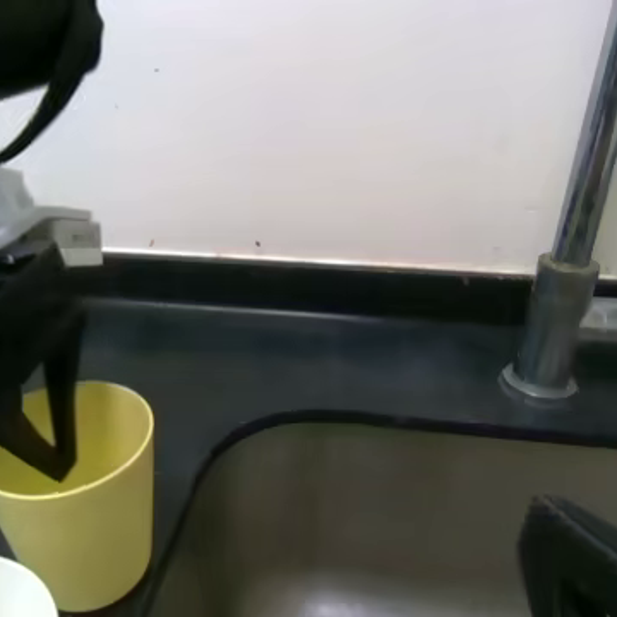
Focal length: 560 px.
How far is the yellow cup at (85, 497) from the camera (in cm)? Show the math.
Real size ≈ 6.5 cm
Edges: (7, 539), (153, 462)
Size in pixels = √((153 - 7)² + (539 - 462)²) = 165 px
Distance from the camera = focal length × real size / size in pixels = 560 × 6.5 / 165 = 22.1 cm
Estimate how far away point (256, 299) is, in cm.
49.8
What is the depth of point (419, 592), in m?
0.264
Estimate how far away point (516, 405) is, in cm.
37.0
